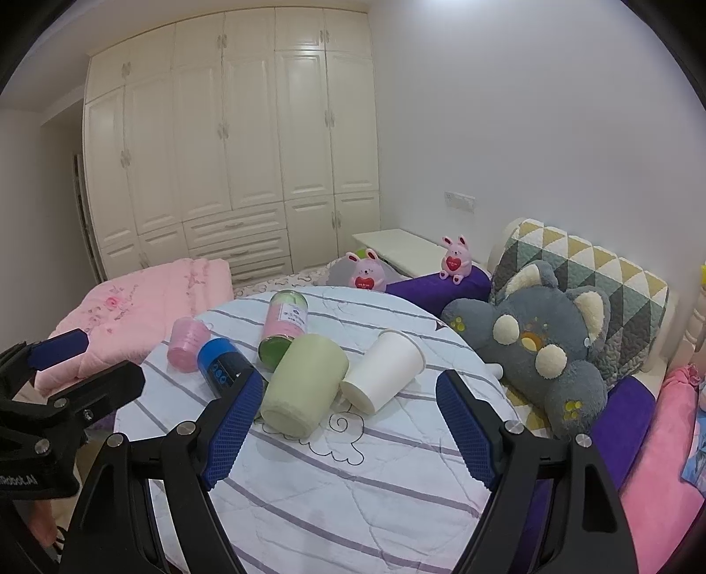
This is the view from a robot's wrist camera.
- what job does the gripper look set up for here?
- picking up cups and cans
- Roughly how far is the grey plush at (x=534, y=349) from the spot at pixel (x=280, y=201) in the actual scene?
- Approximately 6.2 feet.
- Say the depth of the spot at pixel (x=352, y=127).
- Approximately 6.0 feet.
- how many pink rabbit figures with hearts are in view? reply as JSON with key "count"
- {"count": 2}
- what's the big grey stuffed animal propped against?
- the patterned headboard
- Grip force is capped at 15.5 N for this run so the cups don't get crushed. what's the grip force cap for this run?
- The grip force cap is 15.5 N.
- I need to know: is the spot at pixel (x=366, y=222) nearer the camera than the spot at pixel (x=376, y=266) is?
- Nope.
